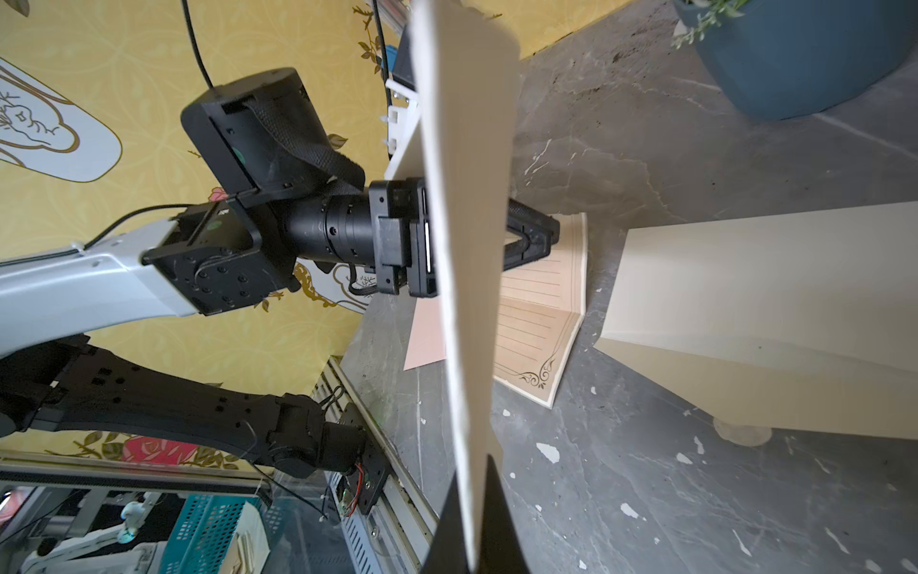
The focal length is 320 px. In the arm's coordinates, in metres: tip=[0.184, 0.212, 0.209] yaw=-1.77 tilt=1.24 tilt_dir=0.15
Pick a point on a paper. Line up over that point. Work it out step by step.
Paper: at (543, 290)
Where the gripper would land: (687, 514)
Offset right in the image: about -0.074 m
Offset up in the image: about 0.202 m
Image right, in the arm's axes = (cos(yaw), sin(yaw)) = (cos(-1.77), sin(-1.77)) = (-0.198, -0.980)
Image up, in the arm's axes = (-sin(yaw), cos(yaw)) = (0.980, -0.198)
Move = offset right * image right + offset up * image up = -0.074 * (-0.198, -0.980) + 0.202 * (0.980, -0.198) = (0.213, 0.033) m
New position = tip + move = (0.184, 0.212) + (0.213, 0.033) = (0.397, 0.245) m
Distance to move = sqrt(0.213^2 + 0.033^2) = 0.216 m
Lined up before the move (within 0.02 m)? 0.216 >= 0.02, so no
